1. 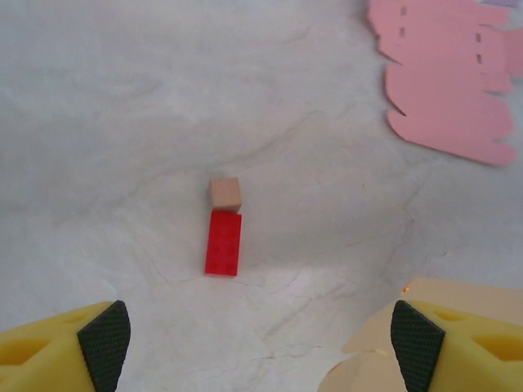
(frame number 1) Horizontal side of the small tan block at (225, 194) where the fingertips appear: right
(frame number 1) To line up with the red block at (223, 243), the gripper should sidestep left.
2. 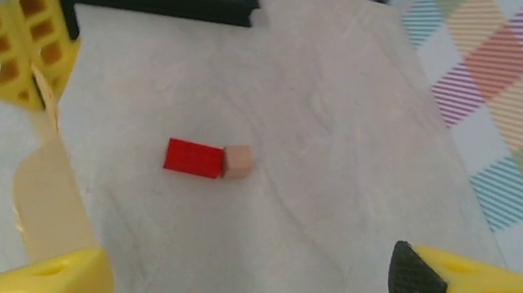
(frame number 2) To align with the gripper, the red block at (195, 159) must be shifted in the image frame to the right.
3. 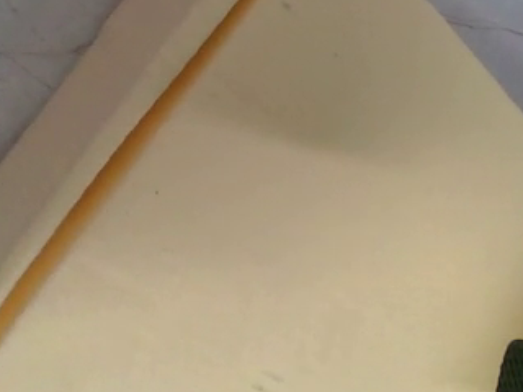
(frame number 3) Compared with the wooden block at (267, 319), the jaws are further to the left in the image.
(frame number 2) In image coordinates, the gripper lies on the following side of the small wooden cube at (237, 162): right.
